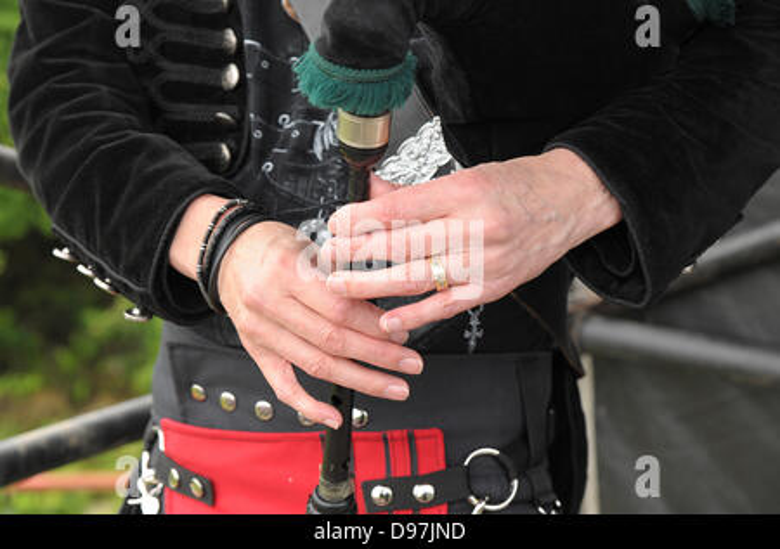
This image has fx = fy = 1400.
the beaded bracelet at [221, 246] measured length: 7.8 cm
the black studded wristband at [222, 251] end-to-end length: 7.6 cm
viewer distance to the black studded wristband at [222, 251]: 106.2 cm
